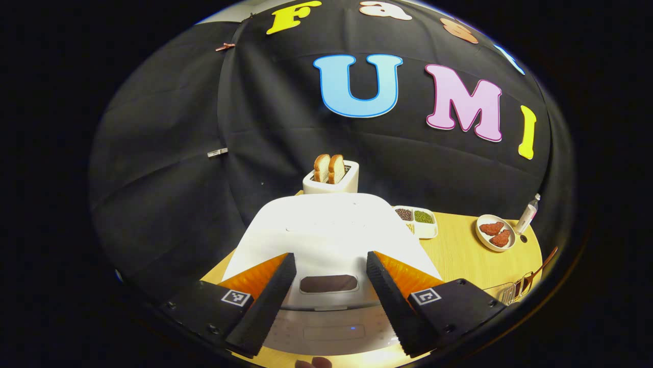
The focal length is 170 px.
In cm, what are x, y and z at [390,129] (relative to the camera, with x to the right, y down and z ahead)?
(21.8, -22.5, 50.5)

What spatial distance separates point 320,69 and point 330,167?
449 mm

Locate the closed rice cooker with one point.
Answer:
(327, 230)

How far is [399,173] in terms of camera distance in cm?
56.6

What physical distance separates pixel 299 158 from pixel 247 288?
2.066 ft

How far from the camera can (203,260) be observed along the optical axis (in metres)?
0.591

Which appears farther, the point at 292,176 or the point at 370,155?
the point at 292,176

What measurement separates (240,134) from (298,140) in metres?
0.315

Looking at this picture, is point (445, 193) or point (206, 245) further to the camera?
point (206, 245)

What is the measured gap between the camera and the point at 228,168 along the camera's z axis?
720mm

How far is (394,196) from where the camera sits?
615 mm

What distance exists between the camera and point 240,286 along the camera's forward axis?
80 millimetres

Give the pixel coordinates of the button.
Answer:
(327, 332)

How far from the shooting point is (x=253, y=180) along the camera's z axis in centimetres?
78.6

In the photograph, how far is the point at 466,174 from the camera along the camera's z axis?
1.483 ft

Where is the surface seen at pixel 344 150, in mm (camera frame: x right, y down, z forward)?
(64, -155, 596)

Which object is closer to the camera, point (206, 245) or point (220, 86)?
point (220, 86)

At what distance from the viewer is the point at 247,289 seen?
7.9 centimetres

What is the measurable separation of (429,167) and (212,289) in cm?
64.7
